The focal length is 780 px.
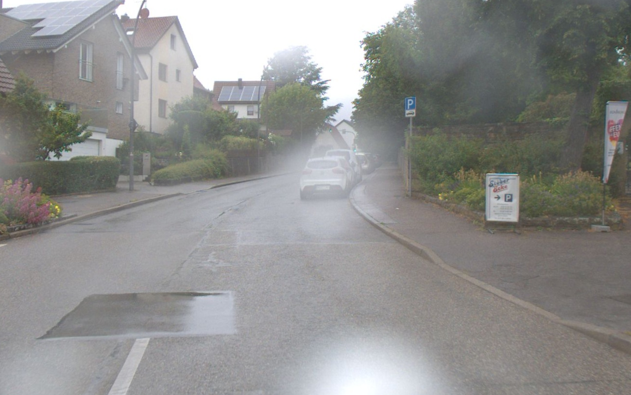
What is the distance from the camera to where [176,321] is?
25.5ft

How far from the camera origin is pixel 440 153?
923 inches

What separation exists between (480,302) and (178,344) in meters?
3.37

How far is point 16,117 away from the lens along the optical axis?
27.0 meters

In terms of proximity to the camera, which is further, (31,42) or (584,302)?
(31,42)

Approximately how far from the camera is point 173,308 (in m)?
8.36

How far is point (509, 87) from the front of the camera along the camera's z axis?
90.7 ft

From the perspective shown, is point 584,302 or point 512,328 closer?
point 512,328

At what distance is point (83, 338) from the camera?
6.96m

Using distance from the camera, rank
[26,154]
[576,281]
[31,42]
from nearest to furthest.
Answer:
[576,281] < [26,154] < [31,42]

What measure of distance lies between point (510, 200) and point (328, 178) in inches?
534

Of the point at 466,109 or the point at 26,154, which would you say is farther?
the point at 26,154

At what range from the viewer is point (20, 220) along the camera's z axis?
1684 cm

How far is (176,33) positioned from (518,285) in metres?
59.6

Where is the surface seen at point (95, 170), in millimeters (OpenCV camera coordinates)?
(-9445, -1097, 33614)

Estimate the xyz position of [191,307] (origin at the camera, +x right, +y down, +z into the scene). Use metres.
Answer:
(-1.33, 1.12, 8.43)

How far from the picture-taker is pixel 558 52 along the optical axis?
2022cm

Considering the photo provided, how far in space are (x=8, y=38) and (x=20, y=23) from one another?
1445 mm

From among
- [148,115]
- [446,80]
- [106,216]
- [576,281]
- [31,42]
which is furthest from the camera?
[148,115]

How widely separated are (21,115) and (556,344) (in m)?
24.1

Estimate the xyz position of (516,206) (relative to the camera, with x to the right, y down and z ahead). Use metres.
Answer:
(3.91, 0.17, 15.39)

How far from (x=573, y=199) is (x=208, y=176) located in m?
34.2

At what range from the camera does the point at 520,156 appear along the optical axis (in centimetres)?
2249
